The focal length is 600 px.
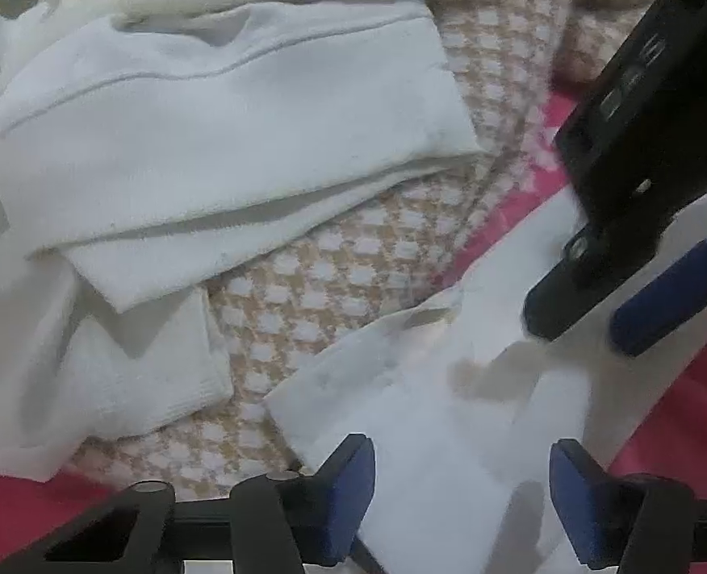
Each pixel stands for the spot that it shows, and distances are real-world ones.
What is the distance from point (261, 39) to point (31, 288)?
0.389 ft

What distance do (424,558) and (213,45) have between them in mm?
190

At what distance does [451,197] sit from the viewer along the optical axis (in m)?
0.208

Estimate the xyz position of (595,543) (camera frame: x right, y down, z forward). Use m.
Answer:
(0.041, 0.045, 0.093)

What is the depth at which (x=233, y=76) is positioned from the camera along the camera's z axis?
0.205 m

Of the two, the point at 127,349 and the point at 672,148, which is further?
the point at 127,349

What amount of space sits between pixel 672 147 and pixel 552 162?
15.6cm

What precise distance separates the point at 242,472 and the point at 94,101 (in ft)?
0.460

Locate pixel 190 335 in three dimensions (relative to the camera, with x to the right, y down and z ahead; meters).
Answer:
(-0.056, 0.016, 0.199)

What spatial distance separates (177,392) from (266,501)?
4.56 inches

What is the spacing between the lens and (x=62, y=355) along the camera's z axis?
0.647ft

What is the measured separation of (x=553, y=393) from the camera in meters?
0.192

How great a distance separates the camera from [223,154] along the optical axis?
200 mm

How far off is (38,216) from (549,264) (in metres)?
0.187

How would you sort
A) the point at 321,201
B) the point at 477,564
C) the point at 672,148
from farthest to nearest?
the point at 321,201
the point at 477,564
the point at 672,148

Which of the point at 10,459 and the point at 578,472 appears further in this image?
the point at 10,459

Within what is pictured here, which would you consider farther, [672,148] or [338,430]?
[338,430]

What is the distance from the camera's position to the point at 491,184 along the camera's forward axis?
0.238 meters

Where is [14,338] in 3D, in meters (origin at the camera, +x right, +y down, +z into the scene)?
(-0.127, 0.017, 0.197)

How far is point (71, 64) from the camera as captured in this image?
0.653 ft

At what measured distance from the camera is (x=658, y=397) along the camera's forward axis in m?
0.191

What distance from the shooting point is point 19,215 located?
0.191 meters

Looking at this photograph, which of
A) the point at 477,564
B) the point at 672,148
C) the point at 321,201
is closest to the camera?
the point at 672,148
